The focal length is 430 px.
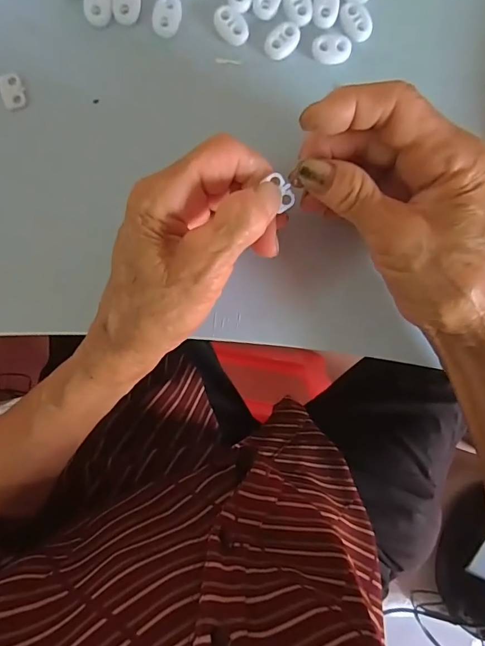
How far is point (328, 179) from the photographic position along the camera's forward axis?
202 mm

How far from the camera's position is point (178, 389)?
0.423 metres

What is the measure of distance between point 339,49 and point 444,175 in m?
0.113

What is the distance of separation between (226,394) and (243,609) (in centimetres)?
26.2

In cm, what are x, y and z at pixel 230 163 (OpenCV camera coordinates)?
(-0.6, -7.3, 20.0)

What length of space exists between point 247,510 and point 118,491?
0.116 metres

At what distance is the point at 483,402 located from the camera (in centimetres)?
22.4

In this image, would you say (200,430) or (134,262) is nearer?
(134,262)

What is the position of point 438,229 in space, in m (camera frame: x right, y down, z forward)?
(0.086, -0.041, 0.190)

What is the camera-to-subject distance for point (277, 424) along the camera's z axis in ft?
1.454

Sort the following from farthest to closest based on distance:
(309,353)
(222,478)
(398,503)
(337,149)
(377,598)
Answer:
(309,353) > (398,503) > (377,598) > (222,478) > (337,149)

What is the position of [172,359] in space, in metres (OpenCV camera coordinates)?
(-0.074, 0.039, 0.453)

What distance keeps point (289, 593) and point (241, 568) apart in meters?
0.031

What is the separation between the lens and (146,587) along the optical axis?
214 millimetres

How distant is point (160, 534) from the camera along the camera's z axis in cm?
27.0

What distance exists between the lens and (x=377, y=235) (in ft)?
0.646

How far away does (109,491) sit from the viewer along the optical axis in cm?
34.6

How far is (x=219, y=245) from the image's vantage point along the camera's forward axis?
188mm

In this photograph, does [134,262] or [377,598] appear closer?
[134,262]

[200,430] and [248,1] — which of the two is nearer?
[248,1]

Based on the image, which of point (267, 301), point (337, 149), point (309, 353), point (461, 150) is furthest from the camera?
point (309, 353)

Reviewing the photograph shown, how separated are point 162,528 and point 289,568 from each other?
0.088 m

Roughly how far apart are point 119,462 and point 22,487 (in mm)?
114
